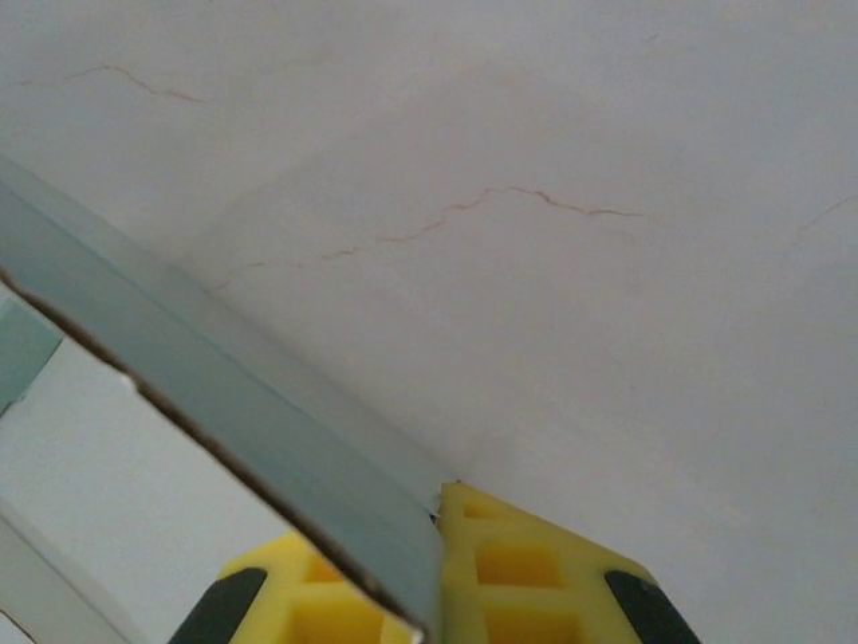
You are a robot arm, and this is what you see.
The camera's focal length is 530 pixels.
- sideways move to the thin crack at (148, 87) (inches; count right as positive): -6.3
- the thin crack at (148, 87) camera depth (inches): 11.4
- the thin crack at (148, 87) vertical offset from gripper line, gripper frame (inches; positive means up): +2.3
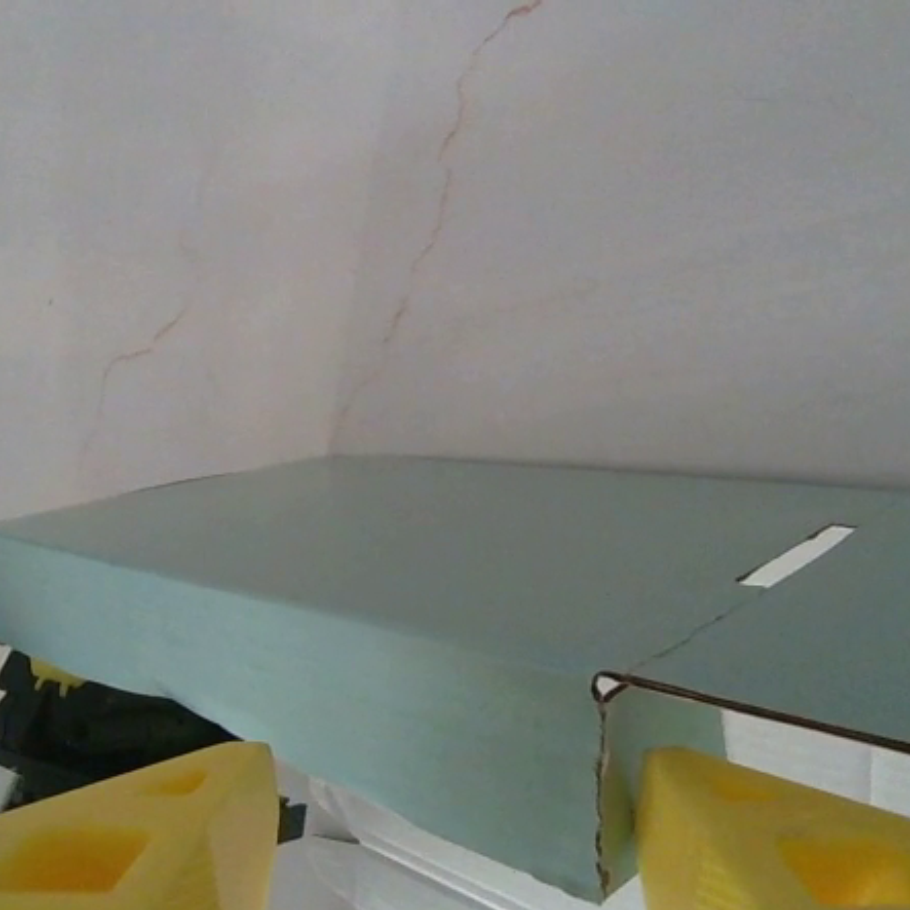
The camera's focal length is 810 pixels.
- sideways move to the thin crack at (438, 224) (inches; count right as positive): -0.2
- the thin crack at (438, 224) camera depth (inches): 10.3
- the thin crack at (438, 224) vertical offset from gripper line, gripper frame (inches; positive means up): +1.3
